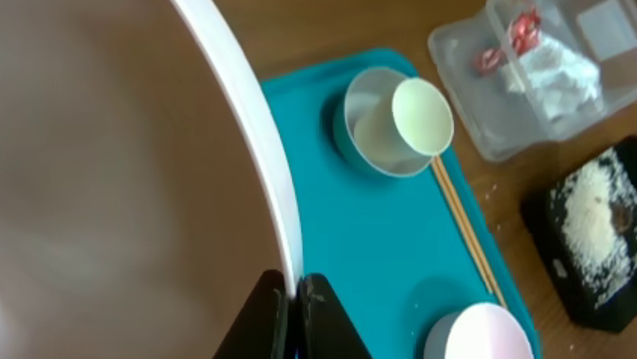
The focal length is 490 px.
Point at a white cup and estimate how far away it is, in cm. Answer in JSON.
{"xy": [404, 131], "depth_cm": 46.2}
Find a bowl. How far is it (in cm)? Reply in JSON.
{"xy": [478, 355], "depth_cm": 48.7}
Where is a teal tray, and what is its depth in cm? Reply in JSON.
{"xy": [385, 246], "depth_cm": 52.0}
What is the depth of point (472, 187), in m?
0.605
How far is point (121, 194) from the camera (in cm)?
14.3
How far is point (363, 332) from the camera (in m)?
0.479
